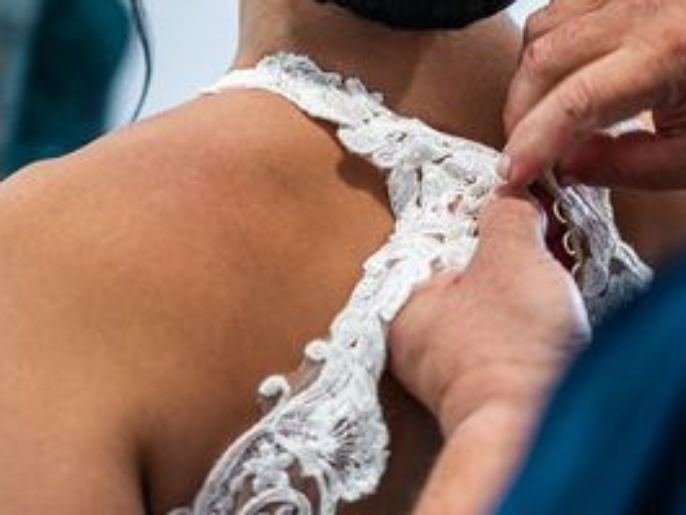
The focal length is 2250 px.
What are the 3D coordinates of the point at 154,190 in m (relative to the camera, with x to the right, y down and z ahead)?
(-0.08, -0.03, 0.97)

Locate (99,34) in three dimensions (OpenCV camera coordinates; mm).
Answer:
(-331, -303, 3055)

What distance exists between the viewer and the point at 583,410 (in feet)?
1.58

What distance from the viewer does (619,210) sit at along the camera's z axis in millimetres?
1092

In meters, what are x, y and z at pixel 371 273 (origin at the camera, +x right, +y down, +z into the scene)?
(0.01, 0.01, 0.98)

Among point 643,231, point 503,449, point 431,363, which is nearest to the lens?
point 503,449

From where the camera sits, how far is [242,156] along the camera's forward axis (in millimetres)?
993

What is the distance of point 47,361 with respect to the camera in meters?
0.94

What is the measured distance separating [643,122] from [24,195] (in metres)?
0.41

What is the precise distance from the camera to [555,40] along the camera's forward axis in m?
1.00

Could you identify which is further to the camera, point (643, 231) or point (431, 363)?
point (643, 231)

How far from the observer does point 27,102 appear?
300 centimetres

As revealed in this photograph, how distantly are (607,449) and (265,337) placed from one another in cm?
52

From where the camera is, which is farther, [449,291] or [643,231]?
[643,231]

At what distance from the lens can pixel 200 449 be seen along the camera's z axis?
0.97 metres

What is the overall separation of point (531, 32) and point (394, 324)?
162 mm

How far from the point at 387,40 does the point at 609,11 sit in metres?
0.11

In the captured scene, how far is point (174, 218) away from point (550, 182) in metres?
0.17

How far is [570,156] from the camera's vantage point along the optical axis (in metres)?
1.00

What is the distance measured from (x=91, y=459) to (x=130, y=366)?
0.04 meters

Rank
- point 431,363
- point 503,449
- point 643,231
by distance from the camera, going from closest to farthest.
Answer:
point 503,449 < point 431,363 < point 643,231

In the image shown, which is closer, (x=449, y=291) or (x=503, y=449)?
(x=503, y=449)

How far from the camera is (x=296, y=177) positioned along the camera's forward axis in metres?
1.00
